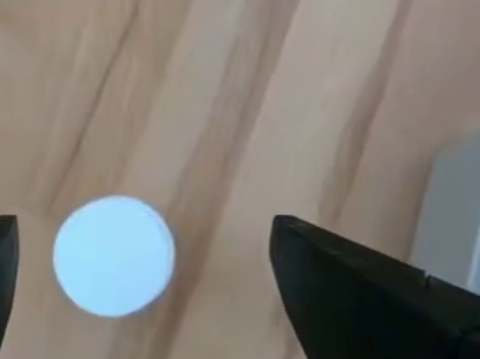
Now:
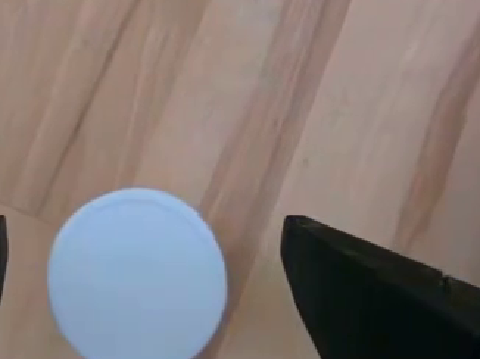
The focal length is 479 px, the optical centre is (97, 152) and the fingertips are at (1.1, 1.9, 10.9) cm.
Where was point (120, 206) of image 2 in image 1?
[101, 211]
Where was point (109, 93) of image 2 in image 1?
[100, 120]
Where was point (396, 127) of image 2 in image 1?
[317, 142]
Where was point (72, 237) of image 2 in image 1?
[69, 233]
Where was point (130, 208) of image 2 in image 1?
[108, 212]
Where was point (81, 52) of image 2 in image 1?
[78, 88]
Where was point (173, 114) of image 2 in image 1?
[148, 135]
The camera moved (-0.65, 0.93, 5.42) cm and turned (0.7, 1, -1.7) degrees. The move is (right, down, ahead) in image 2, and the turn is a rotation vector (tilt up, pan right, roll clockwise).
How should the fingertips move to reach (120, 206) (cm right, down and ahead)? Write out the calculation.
Match in image 1: (101, 211)
Lens distortion: small
Without the rotation = (101, 211) rotated by (-0.7, -1, 1.7) degrees = (91, 217)
Parallax in x = 91 - 120 = -29 px
Pixels from centre = 91 - 97 = -6 px
Depth = (focal length * move right - pixels from centre * move ahead) / parallax = (479 * (-0.65) - (-6) * 5.42) / (-29) = (-311.35 - (-32.52)) / (-29) = -278.83 / (-29) = 9.6 cm
Right of the camera = (x - centre x) * depth / focal length = (120 - 97) * 9.6 / 479 = 0.5 cm
Down from the camera = (y - centre y) * depth / focal length = (206 - 152) * 9.6 / 479 = 1.1 cm
Offset = (right, down, depth) - fingertips = (0.5, 1.1, 9.6) - (1.1, 1.9, 10.9) = (-0.6, -0.8, -1.3) cm
Would the fingertips close on that exact spot? maybe
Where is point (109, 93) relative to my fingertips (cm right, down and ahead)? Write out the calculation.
Match in image 1: (100, 120)
Lens distortion: small
Without the rotation = (100, 120) rotated by (-0.7, -1, 1.7) degrees = (93, 126)
Parallax in y = 126 - 93 = 33 px
Pixels from centre = 126 - 152 = -26 px
Depth = (focal length * move down - pixels from centre * move ahead) / parallax = (479 * 0.93 - (-26) * 5.42) / 33 = (445.47 - (-140.92)) / 33 = 586.39 / 33 = 17.8 cm
Right of the camera = (x - centre x) * depth / focal length = (109 - 97) * 17.8 / 479 = 0.4 cm
Down from the camera = (y - centre y) * depth / focal length = (93 - 152) * 17.8 / 479 = -2.2 cm
Offset = (right, down, depth) - fingertips = (0.4, -2.2, 17.8) - (1.1, 1.9, 10.9) = (-0.7, -4.1, 6.9) cm
Would the fingertips close on that exact spot? no
